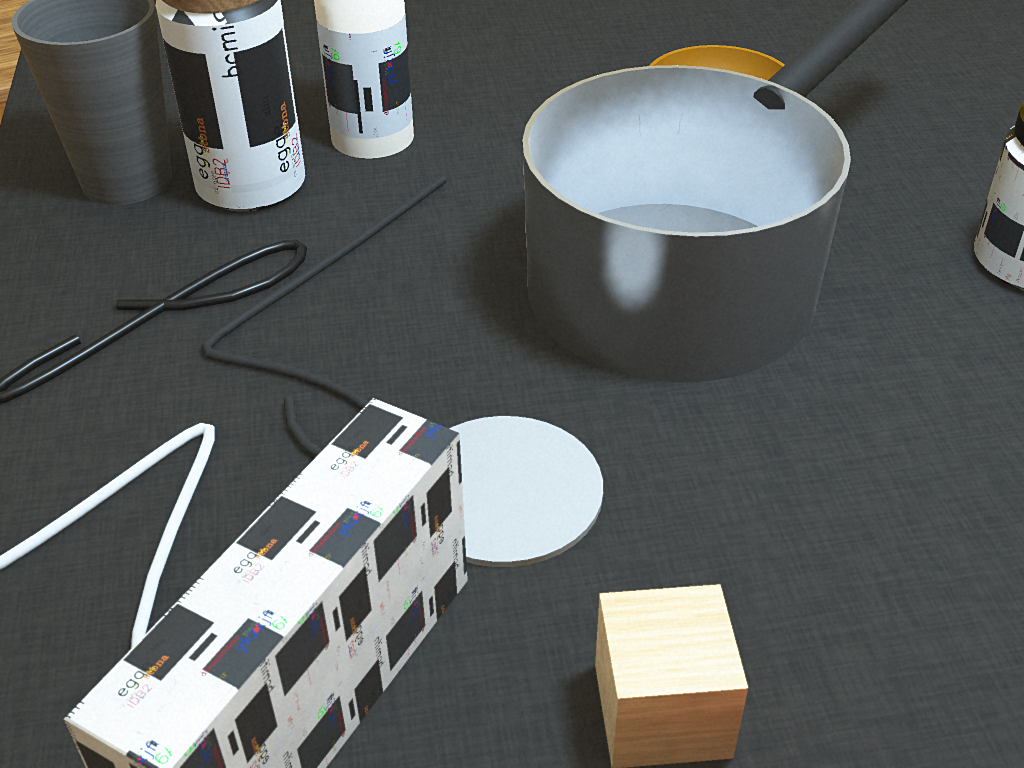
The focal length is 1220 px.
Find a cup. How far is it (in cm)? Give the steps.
Pixel: (102, 91)
Edge pixels: (46, 105), (163, 93)
Size in pixels = √((163 − 46)² + (105 − 93)²) = 118 px
Real size ≈ 6.8 cm
Depth = focal length × real size ÷ size in pixels = 1220 × 6.8 ÷ 118 = 70.3 cm
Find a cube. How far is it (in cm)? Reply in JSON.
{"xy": [668, 676], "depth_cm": 44.8}
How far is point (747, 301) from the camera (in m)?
0.607
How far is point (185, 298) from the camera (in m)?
0.696
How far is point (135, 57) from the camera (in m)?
0.707
